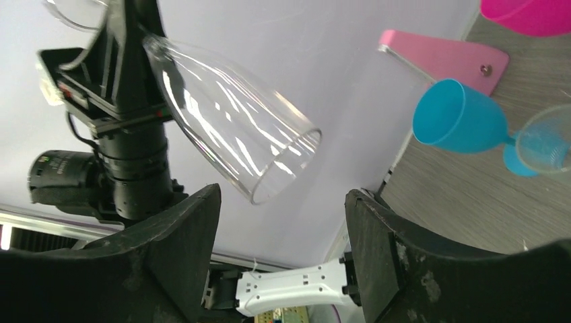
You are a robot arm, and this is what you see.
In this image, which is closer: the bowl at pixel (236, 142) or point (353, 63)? The bowl at pixel (236, 142).
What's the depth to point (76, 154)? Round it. 28 cm.
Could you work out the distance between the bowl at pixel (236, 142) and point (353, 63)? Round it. 55 cm.
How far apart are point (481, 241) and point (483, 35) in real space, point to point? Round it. 38 cm.
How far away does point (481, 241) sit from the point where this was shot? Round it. 42 cm.
